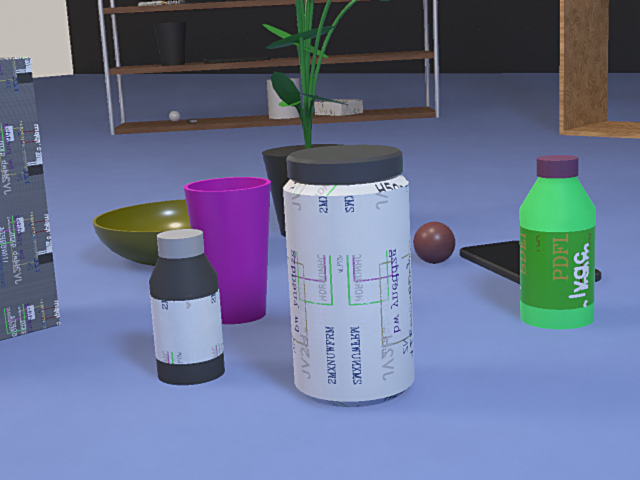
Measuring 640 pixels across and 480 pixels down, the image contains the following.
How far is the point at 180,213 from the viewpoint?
3.504ft

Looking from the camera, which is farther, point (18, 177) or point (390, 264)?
point (18, 177)

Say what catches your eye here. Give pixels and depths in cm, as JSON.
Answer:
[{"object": "ball", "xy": [434, 242], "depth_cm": 90.2}, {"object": "cup", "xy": [234, 240], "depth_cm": 74.7}]

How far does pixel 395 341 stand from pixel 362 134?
1.440 metres

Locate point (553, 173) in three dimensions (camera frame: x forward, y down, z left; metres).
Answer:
(0.704, -0.048, -0.169)

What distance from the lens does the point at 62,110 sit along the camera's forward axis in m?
3.047

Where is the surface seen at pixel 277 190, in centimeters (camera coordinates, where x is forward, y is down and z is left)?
(105.4, -5.4, 4.6)

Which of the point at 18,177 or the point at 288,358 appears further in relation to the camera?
the point at 18,177

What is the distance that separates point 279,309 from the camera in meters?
0.802

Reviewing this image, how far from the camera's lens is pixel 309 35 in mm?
1035

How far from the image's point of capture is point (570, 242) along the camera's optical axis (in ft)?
2.301

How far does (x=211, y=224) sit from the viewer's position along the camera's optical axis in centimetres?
74.5

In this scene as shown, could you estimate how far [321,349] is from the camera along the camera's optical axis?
58.3cm

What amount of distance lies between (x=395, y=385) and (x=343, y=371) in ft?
0.114

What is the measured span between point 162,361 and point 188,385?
24 millimetres

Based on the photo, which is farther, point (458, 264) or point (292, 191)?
point (458, 264)

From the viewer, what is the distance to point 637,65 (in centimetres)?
340.8

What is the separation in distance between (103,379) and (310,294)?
0.174 meters
